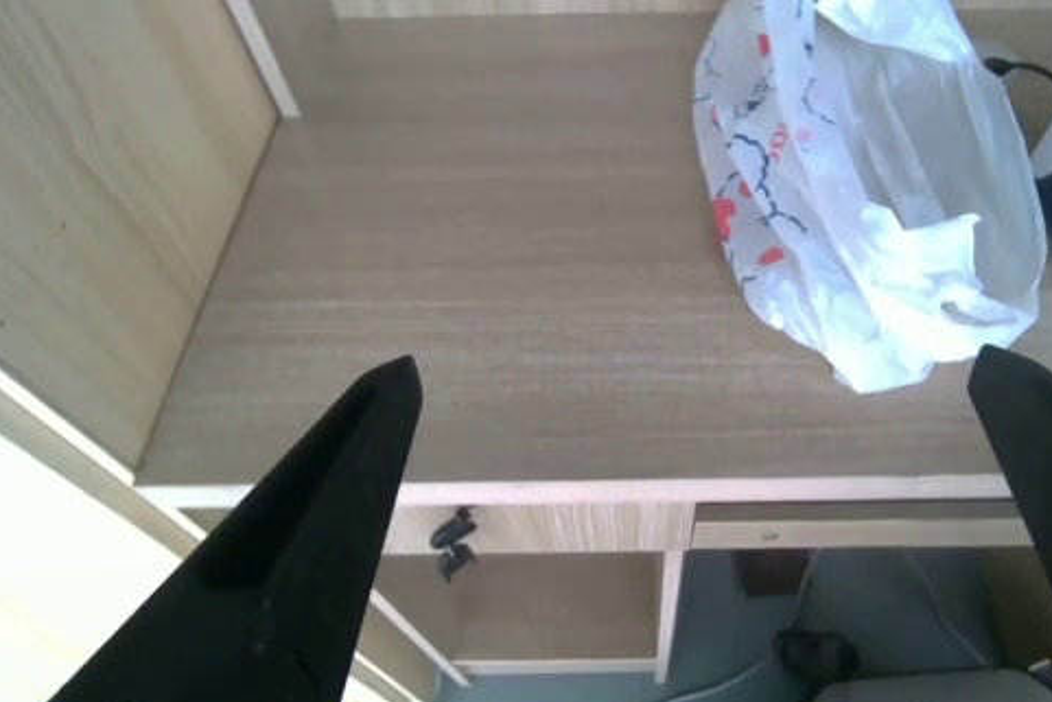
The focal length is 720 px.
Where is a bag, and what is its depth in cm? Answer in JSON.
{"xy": [928, 171], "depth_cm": 52.2}
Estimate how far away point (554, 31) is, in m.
0.649
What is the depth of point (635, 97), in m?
0.596
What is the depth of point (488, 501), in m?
0.419
